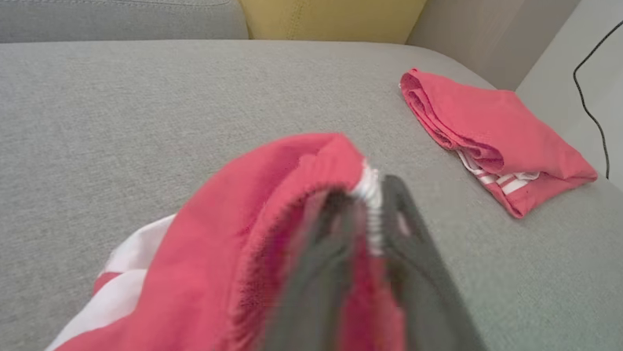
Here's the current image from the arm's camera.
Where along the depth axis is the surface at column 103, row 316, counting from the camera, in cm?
Maybe 14.9 centimeters.

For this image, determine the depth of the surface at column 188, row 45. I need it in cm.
Its depth is about 36.9 centimeters.

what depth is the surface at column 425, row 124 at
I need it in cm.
Maybe 37.8 centimeters.

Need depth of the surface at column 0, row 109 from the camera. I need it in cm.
The depth is 24.7 centimeters.

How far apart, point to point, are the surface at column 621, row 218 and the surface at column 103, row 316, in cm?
approx 49.2 centimeters

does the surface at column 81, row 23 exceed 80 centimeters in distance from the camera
no

